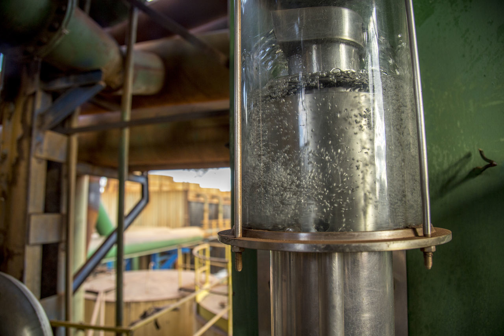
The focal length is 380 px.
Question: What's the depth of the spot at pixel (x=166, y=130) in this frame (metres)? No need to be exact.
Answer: The camera is 2.78 m from the spot at pixel (x=166, y=130).

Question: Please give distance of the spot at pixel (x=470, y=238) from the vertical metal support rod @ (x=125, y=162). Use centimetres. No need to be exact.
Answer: The distance is about 186 cm.

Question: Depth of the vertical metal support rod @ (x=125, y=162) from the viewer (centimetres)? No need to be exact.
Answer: About 233 cm.

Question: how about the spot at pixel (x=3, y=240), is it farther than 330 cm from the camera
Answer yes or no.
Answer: No

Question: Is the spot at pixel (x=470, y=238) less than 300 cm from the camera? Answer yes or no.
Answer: Yes

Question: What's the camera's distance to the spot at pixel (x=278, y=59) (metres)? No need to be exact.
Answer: Roughly 1.36 m from the viewpoint.

